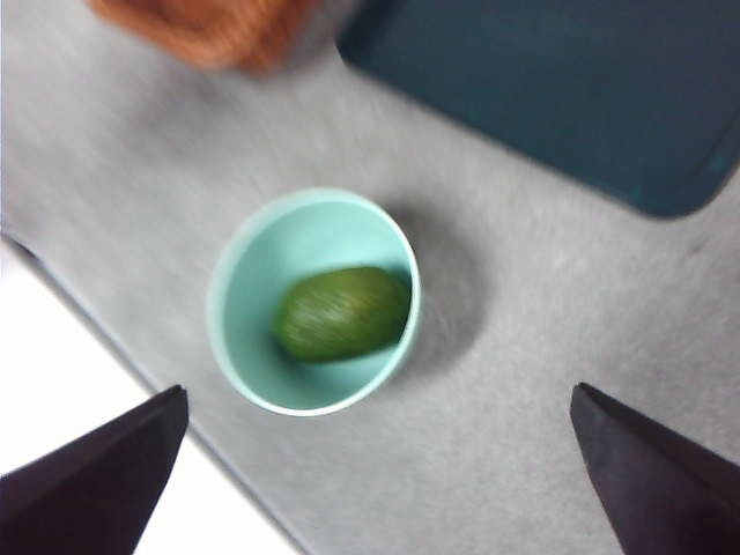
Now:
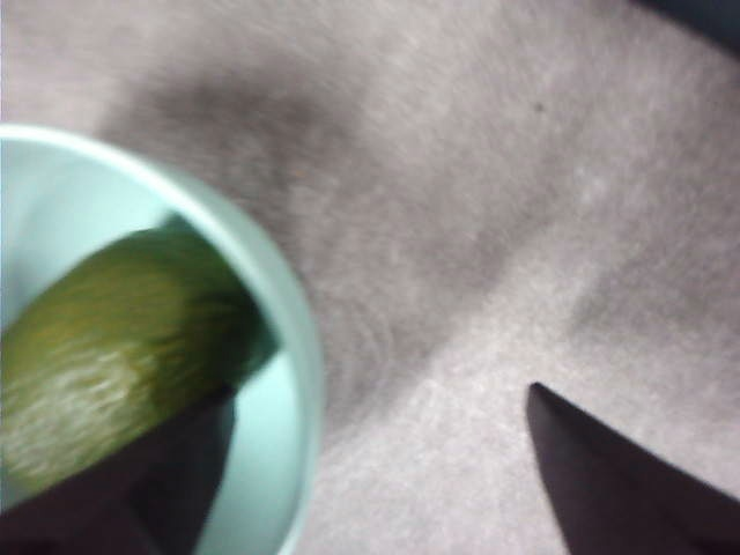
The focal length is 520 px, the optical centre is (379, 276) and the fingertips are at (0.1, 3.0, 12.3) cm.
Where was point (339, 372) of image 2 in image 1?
[426, 342]
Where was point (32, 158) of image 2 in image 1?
[340, 212]
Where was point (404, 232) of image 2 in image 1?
[468, 274]
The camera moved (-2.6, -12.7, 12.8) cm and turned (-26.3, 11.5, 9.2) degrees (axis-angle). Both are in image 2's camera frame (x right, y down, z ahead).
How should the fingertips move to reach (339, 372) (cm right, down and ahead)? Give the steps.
In image 1: (426, 342)
Lens distortion: small
Corrected for the turn = (426, 342) rotated by (26.3, -11.5, -9.2) degrees = (310, 96)
Parallax in y = 96 - 372 = -276 px
Pixels from centre = 96 - 276 = -180 px
Depth = (focal length * move down - pixels from centre * move ahead) / parallax = (520 * (-12.7) - (-180) * 12.8) / (-276) = (-6604 - (-2304)) / (-276) = -4300 / (-276) = 15.6 cm
Right of the camera = (x - centre x) * depth / focal length = (339 - 379) * 15.6 / 520 = -1.2 cm
Down from the camera = (y - centre y) * depth / focal length = (372 - 276) * 15.6 / 520 = 2.9 cm
Offset = (right, down, depth) - fingertips = (-1.2, 2.9, 15.6) - (0.1, 3.0, 12.3) = (-1.3, -0.1, 3.3) cm
Is that point where the fingertips would close? no
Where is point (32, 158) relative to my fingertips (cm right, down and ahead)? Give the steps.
In image 1: (340, 212)
Lens distortion: small
Corrected for the turn = (340, 212) rotated by (26.3, -11.5, -9.2) degrees = (178, -56)
Parallax in y = -56 - 158 = -214 px
Pixels from centre = -56 - 276 = -332 px
Depth = (focal length * move down - pixels from centre * move ahead) / parallax = (520 * (-12.7) - (-332) * 12.8) / (-214) = (-6604 - (-4249.6)) / (-214) = -2354.4 / (-214) = 11.0 cm
Right of the camera = (x - centre x) * depth / focal length = (32 - 379) * 11.0 / 520 = -7.3 cm
Down from the camera = (y - centre y) * depth / focal length = (158 - 276) * 11.0 / 520 = -2.5 cm
Offset = (right, down, depth) - fingertips = (-7.3, -2.5, 11.0) - (0.1, 3.0, 12.3) = (-7.4, -5.5, -1.3) cm
Is that point where the fingertips would close? no
